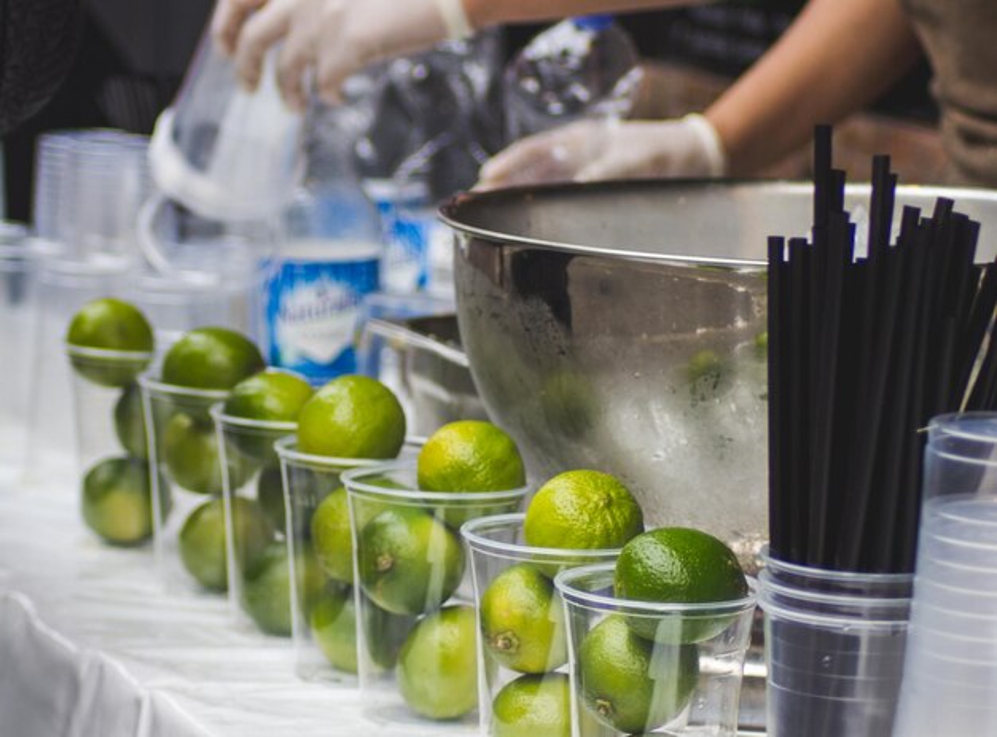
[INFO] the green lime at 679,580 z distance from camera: 1.1 meters.
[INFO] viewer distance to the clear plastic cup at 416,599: 1.2 meters.
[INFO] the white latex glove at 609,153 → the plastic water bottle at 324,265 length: 0.3 meters.
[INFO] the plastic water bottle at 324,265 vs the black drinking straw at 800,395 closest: The black drinking straw.
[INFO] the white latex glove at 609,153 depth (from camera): 1.8 meters.
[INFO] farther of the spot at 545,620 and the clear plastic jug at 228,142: The clear plastic jug at 228,142.
